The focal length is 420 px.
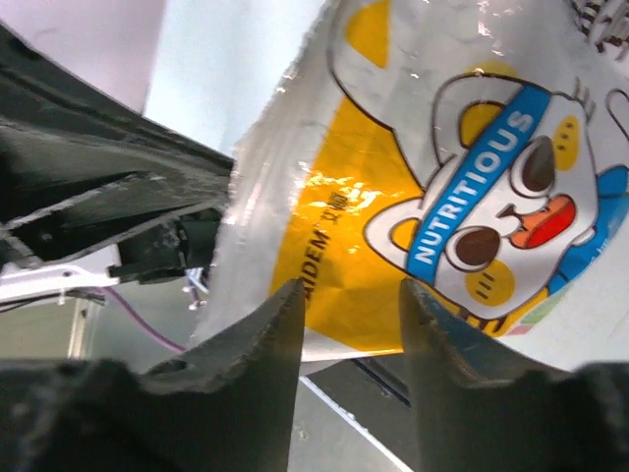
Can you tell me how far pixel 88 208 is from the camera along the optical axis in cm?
17.0

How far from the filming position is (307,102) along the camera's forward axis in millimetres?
150

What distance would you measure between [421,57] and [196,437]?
13.9cm

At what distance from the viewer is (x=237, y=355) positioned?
0.268 feet

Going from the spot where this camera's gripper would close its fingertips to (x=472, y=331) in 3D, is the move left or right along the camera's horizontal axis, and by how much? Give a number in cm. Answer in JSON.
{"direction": "right", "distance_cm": 2.2}

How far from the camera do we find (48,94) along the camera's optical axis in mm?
142

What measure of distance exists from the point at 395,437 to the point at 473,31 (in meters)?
0.39

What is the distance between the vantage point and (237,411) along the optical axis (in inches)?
2.44

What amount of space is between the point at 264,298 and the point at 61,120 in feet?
0.33

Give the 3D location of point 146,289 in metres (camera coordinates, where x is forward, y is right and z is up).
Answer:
(0.699, -0.265, -0.086)

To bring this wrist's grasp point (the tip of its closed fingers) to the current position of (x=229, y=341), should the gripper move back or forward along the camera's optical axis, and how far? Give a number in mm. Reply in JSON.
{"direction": "back", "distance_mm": 58}

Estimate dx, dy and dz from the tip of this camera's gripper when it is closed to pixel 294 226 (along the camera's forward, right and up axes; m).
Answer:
(0.027, -0.021, 0.022)

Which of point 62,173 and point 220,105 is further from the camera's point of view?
point 220,105

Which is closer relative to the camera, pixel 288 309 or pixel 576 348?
pixel 288 309

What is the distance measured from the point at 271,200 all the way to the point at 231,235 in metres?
0.02

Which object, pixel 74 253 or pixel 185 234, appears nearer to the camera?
pixel 74 253

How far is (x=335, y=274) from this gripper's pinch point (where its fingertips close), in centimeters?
4.2

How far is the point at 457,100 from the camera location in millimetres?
154

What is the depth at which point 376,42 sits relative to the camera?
0.14m

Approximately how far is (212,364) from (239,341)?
0.01 m

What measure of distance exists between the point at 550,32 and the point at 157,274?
17.29 inches

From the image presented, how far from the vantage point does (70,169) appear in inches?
6.09

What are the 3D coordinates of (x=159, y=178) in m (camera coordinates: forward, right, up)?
(0.162, -0.057, 0.021)

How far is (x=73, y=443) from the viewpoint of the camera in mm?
33

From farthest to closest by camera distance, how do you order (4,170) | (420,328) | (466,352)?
(4,170), (420,328), (466,352)

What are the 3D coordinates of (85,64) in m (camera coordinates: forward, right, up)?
(0.647, -0.333, 0.250)

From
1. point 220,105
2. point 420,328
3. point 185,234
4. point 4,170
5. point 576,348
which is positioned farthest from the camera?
point 220,105
